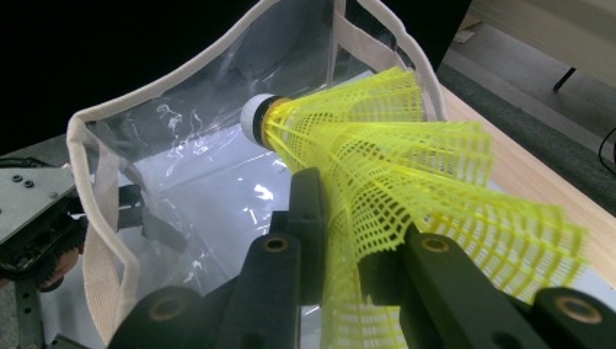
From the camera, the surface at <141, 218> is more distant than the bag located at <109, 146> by 4cm.
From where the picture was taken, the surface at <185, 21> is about 92cm away.
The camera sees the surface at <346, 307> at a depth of 9cm.
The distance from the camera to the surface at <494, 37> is 180cm.
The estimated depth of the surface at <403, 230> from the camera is 8cm.
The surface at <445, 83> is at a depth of 159cm.
